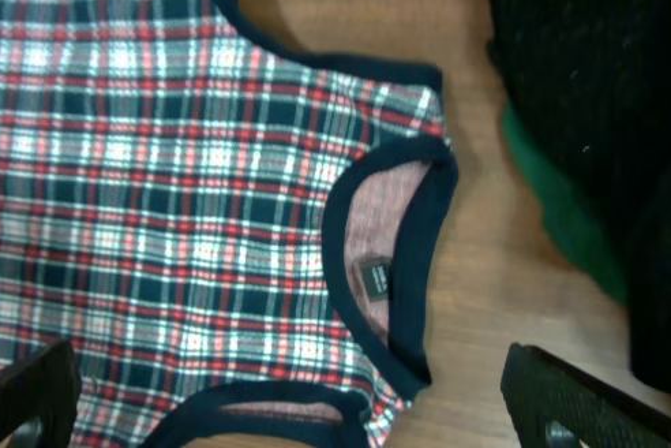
**Relative to the plaid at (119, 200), is the camera's pointing error a rightward one?**
yes

**If horizontal pixel positions are counted from the image's right edge, is the plaid's value larger or smaller than the gripper's?**
larger

**If this photo were printed as a transparency, would the green fabric at (570, 221) appear on the right or left when viewed face-up?**
right

